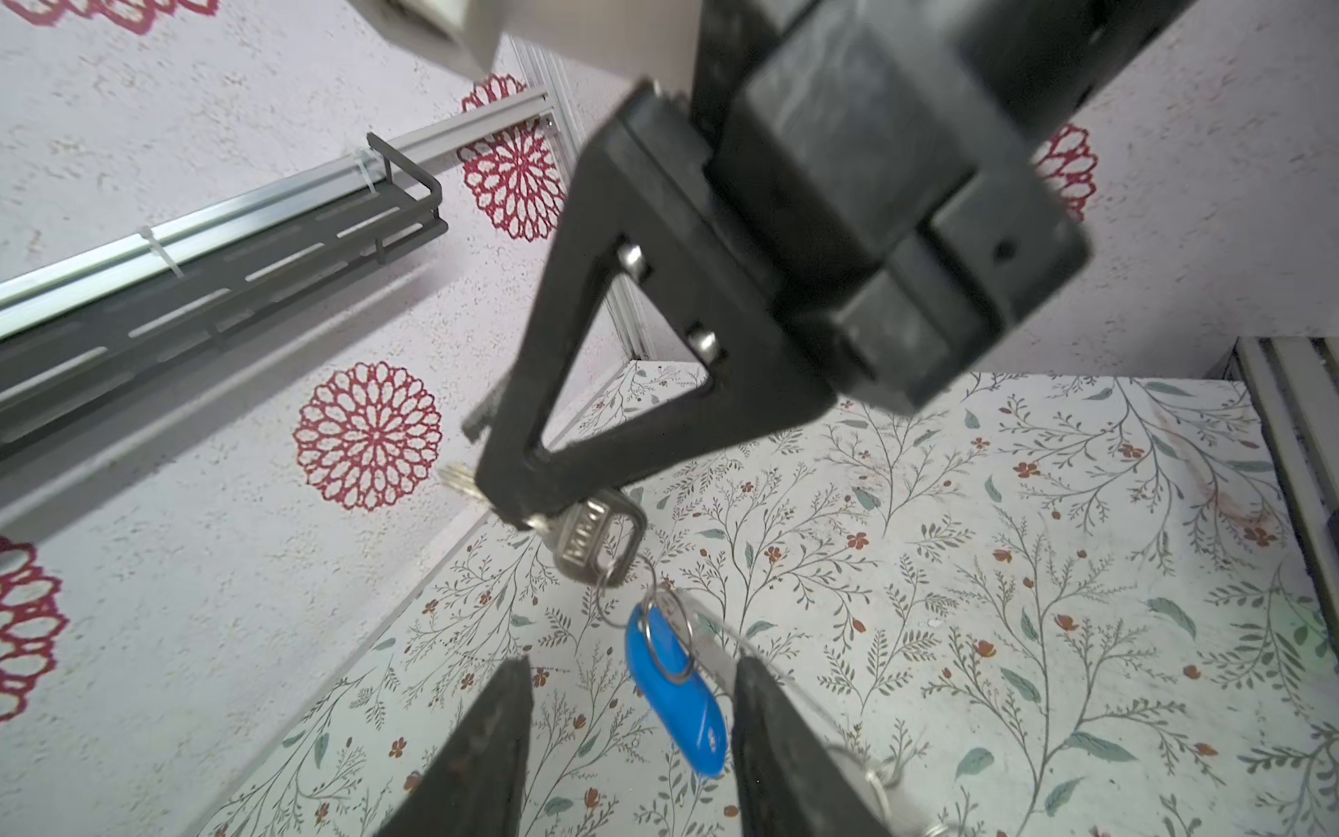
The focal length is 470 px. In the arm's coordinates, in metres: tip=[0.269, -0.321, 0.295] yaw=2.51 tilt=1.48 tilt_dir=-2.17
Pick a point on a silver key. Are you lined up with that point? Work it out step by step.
Silver key: pixel (598, 536)
Where the gripper would land if it went straight down: below the image
Offset right in the image ≈ -0.005 m
Offset up in the image ≈ 0.032 m
Image right, in the arm's axes = (cos(yaw), sin(yaw)) = (cos(2.51), sin(2.51)) = (-0.807, 0.590)
Image up, in the arm's axes = (-sin(yaw), cos(yaw)) = (-0.590, -0.807)
Move = offset right × image right + offset up × image up = -0.005 × (-0.807, 0.590) + 0.032 × (-0.590, -0.807) = (-0.015, -0.029) m
New position = tip + move = (0.269, -0.321) + (-0.015, -0.029) = (0.254, -0.350) m
Distance to move = √((-0.015)² + (-0.029)²) = 0.033 m
Lined up (within 0.02 m)? 0.033 ≥ 0.02, so no
